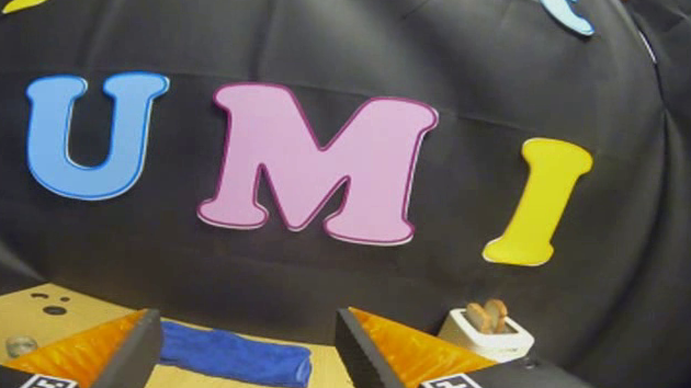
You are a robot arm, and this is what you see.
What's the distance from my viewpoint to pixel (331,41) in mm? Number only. 535
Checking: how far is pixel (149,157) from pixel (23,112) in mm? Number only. 356
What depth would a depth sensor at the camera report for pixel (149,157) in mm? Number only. 526
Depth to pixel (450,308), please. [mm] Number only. 610
